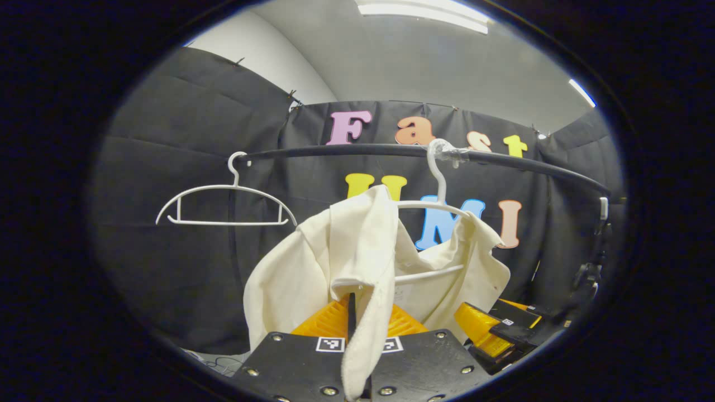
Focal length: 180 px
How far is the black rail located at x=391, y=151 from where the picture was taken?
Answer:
approx. 24.0 centimeters
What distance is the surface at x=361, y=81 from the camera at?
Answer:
approx. 205.6 centimeters
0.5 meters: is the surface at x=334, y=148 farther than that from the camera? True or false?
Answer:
false
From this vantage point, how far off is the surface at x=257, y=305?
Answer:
approx. 12.5 centimeters
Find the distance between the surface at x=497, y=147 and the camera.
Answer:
approx. 77.1 centimeters
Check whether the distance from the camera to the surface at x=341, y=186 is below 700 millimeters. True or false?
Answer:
false
